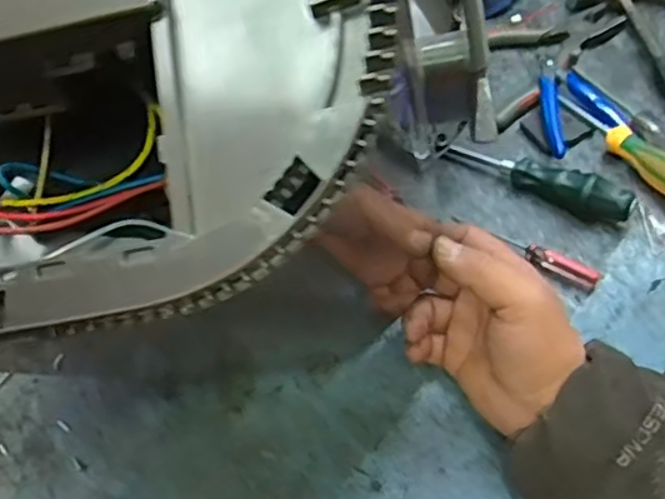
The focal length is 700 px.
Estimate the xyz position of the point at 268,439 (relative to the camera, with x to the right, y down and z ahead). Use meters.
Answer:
(-0.044, 0.130, 0.468)

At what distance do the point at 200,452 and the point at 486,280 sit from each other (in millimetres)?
223

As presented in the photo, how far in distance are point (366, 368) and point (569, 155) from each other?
0.261 metres

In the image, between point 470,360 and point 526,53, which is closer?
point 470,360

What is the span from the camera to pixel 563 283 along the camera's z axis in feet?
1.739

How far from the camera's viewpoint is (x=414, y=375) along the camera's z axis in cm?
49.1

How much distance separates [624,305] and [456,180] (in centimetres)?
17.2

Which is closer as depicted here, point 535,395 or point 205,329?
point 535,395

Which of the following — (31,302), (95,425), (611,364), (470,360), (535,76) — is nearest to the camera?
(31,302)

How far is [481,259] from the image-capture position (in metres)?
0.407

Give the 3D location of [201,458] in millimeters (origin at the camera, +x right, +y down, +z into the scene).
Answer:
(-88, 141, 463)

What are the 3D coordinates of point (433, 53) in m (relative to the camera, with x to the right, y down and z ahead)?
(0.049, -0.094, 0.349)

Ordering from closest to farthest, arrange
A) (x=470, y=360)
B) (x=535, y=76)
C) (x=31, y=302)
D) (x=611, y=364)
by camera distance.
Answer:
(x=31, y=302) → (x=611, y=364) → (x=470, y=360) → (x=535, y=76)

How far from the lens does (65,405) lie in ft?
1.614

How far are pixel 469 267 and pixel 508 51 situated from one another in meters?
0.365

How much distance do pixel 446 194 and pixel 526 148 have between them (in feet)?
0.278

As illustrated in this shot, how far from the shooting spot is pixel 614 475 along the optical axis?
0.376 metres

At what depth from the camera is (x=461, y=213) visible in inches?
22.86

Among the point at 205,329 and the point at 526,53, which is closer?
the point at 205,329

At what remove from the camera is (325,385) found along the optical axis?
1.620 ft

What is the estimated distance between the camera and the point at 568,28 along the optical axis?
2.264 feet

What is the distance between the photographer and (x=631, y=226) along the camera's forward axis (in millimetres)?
559

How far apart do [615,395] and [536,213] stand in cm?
21.8
